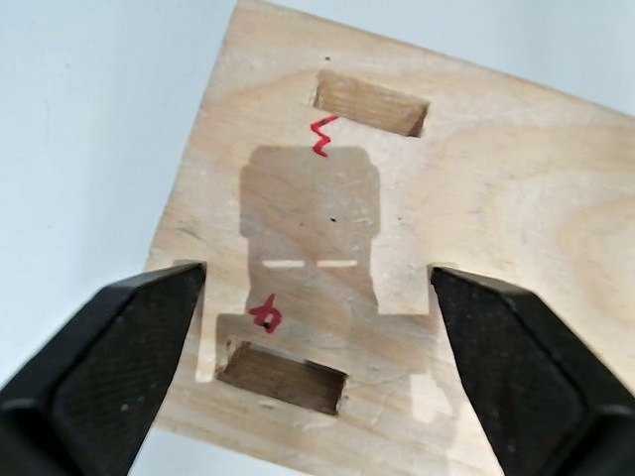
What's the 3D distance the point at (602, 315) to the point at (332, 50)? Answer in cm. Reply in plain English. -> The direct distance between the point at (602, 315) and the point at (332, 50) works out to 12.8 cm.
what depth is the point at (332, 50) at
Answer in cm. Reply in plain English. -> Relative to the camera, the point at (332, 50) sits at a depth of 10.7 cm.
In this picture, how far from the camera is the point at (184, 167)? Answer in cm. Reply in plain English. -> Seen from the camera, the point at (184, 167) lies at a depth of 10.3 cm.
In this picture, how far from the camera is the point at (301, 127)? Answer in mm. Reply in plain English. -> The point at (301, 127) is at a depth of 105 mm.
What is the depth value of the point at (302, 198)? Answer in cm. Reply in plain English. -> Along the camera's viewing axis, the point at (302, 198) is 10.3 cm out.
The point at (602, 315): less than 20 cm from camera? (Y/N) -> Y
